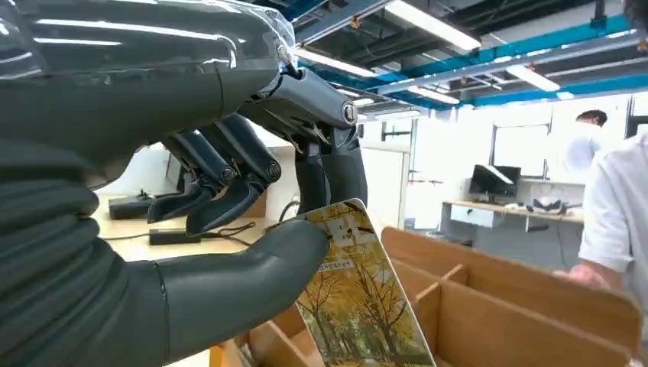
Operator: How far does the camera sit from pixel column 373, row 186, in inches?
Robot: 24.2 in.
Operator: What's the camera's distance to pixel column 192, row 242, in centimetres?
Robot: 73.3 cm.
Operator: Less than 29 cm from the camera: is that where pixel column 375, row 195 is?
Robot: No.
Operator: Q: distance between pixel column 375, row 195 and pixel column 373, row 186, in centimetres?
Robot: 1.9 cm.
